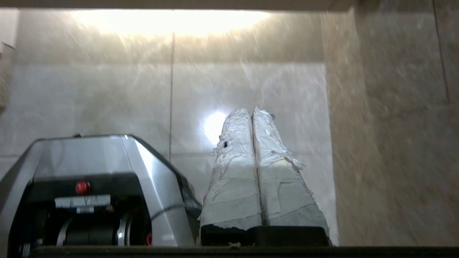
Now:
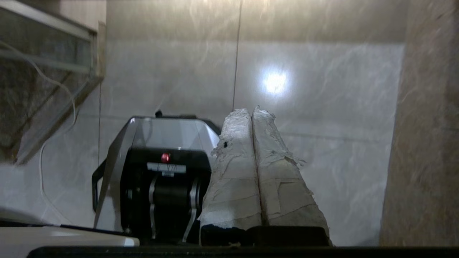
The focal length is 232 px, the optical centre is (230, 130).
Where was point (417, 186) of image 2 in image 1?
[363, 187]
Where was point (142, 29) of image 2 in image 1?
[63, 53]
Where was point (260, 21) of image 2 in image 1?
[194, 44]
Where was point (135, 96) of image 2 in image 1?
[49, 127]
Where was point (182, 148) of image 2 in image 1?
[105, 172]
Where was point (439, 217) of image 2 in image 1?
[390, 211]
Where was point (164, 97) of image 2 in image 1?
[87, 125]
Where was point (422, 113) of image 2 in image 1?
[352, 115]
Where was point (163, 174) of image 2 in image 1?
[79, 211]
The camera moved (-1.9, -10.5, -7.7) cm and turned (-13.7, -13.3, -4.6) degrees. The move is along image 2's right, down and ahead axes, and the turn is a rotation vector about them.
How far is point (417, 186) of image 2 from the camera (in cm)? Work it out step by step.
Same point in image 1: (363, 187)
Lens distortion: small
Corrected for the turn = (363, 187) rotated by (13.7, 13.3, 4.6) degrees = (436, 149)
Parallax in y = 149 - 186 = -37 px
Pixels from centre = 149 - 130 = 19 px
Depth = (focal length * move down - pixels from centre * move ahead) / parallax = (232 * (-10.5) - 19 * (-7.7)) / (-37) = (-2436 - (-146.3)) / (-37) = -2289.7 / (-37) = 61.9 cm
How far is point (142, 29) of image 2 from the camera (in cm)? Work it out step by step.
Same point in image 1: (63, 53)
Lens distortion: small
Corrected for the turn = (63, 53) rotated by (13.7, 13.3, 4.6) degrees = (129, -12)
Parallax in y = -12 - 29 = -41 px
Pixels from centre = -12 - 130 = -142 px
Depth = (focal length * move down - pixels from centre * move ahead) / parallax = (232 * (-10.5) - (-142) * (-7.7)) / (-41) = (-2436 - 1093.4) / (-41) = -3529.4 / (-41) = 86.1 cm
